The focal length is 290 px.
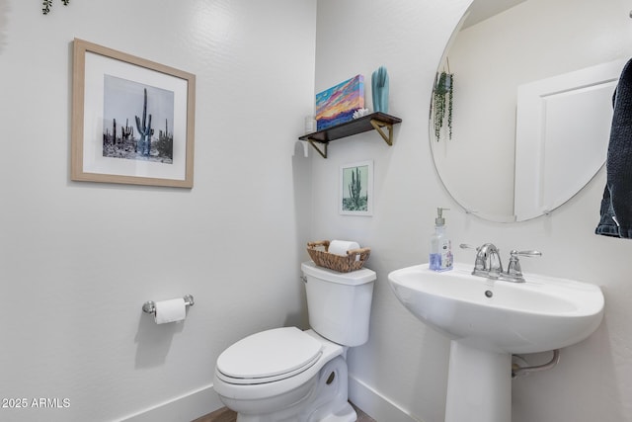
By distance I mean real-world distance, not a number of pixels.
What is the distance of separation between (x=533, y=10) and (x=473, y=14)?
21 cm

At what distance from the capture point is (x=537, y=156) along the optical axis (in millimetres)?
968

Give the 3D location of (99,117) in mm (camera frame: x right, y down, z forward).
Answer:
(-917, -397, 1209)

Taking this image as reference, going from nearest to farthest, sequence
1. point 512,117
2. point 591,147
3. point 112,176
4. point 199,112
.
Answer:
point 591,147, point 512,117, point 112,176, point 199,112

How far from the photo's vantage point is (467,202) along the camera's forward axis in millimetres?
1129

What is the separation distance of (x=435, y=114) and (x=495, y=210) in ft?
1.56

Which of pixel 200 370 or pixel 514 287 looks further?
pixel 200 370

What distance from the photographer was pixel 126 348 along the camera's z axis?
1288 mm

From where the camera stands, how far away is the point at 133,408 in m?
1.31

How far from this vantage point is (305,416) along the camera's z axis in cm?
134

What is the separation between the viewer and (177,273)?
4.62 ft

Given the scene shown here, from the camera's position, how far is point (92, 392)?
122 cm

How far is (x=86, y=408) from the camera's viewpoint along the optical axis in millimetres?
1204

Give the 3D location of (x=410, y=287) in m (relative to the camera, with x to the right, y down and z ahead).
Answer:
(0.29, 0.24, 0.89)

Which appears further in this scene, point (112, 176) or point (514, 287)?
point (112, 176)

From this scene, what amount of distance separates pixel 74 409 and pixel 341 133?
5.72 ft

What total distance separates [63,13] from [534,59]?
5.83 ft

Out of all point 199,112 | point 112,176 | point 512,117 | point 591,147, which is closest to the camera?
point 591,147

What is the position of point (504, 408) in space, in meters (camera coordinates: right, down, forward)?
(0.57, 0.60, 0.86)

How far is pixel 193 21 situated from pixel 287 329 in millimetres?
1645

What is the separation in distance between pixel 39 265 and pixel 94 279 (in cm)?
19

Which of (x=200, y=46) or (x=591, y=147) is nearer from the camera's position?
(x=591, y=147)

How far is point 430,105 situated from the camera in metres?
1.27
